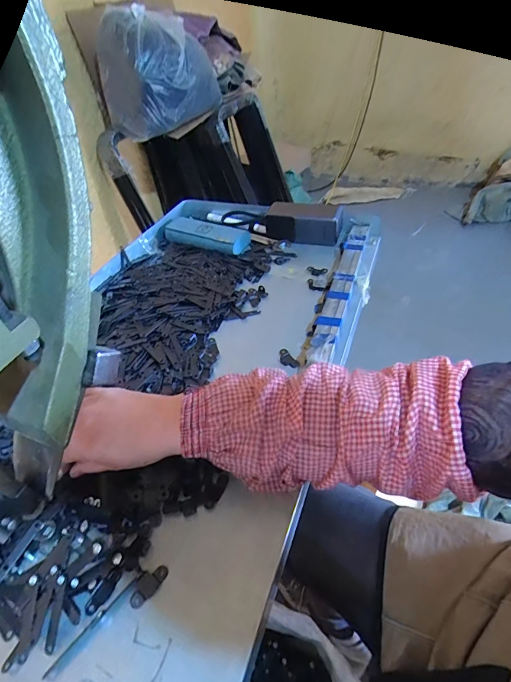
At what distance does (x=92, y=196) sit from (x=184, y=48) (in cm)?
61.7

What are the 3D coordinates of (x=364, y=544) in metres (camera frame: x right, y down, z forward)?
(0.139, 0.259, 0.478)

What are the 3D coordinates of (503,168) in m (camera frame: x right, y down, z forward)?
(1.489, -1.032, 2.221)

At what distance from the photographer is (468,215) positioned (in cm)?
212.5

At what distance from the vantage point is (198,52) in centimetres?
117.6

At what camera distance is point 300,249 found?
2.146ft

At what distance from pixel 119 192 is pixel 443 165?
2.125m

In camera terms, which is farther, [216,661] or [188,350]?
[188,350]

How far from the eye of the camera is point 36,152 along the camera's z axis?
185 mm

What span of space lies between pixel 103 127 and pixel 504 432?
59.77 inches

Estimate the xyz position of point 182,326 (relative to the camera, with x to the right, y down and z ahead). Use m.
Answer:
(-0.100, -0.020, 0.513)

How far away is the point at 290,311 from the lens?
0.543 metres

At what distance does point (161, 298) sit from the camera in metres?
0.557

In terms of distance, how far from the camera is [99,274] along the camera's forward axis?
60.7 cm

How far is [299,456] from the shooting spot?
1.085ft

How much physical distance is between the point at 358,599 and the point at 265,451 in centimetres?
30.9

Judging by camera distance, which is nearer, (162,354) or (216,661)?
(216,661)

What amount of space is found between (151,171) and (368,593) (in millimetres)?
1702

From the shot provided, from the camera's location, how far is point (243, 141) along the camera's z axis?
64.48 inches

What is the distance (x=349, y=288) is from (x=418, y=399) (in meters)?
0.258

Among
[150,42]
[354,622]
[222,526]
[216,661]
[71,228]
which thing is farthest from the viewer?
[150,42]

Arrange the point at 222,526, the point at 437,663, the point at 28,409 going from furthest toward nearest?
the point at 437,663 → the point at 222,526 → the point at 28,409

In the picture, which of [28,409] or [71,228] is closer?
[71,228]
